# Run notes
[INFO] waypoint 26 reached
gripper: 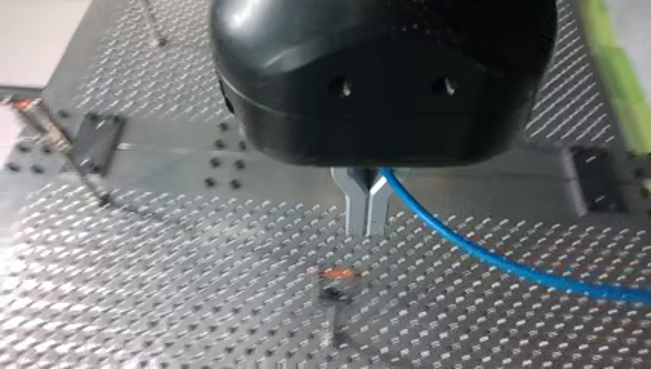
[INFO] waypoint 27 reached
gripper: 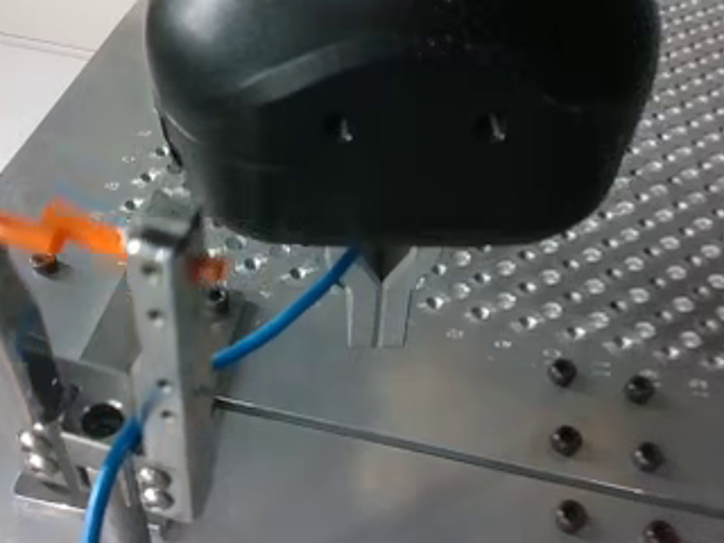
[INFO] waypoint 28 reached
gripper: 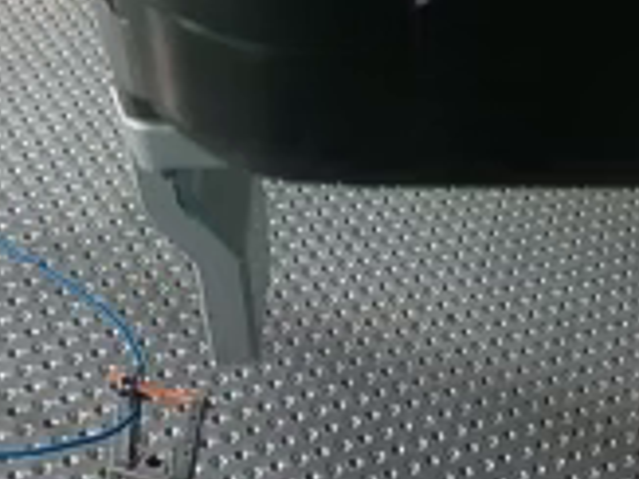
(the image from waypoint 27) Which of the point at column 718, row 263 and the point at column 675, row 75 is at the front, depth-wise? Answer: the point at column 718, row 263
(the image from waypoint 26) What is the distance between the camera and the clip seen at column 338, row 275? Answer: 19.4 inches
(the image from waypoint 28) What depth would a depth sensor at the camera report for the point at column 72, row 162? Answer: 32.7 inches
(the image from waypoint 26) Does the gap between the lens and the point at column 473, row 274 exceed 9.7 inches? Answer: yep
